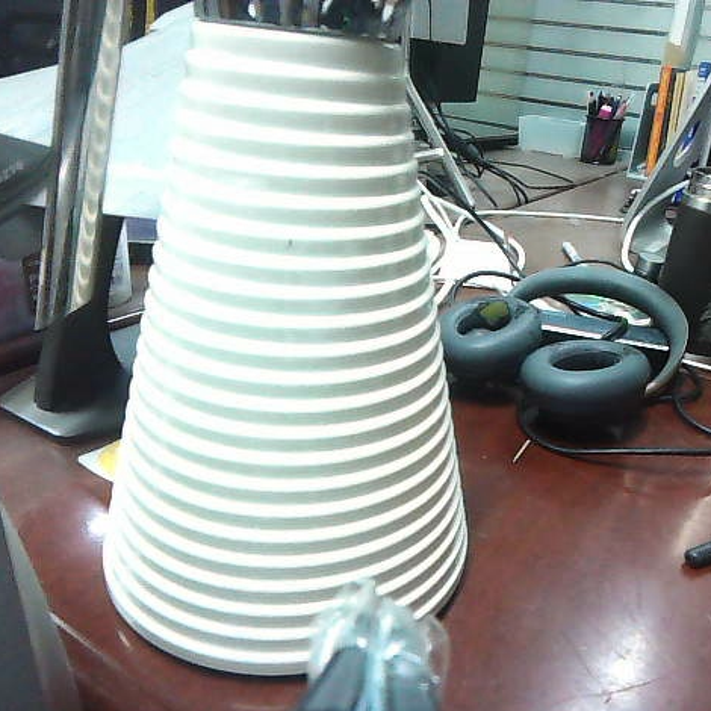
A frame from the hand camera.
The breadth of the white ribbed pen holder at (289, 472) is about 11.8 centimetres.
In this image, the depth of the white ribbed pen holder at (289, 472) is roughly 24.4 centimetres.
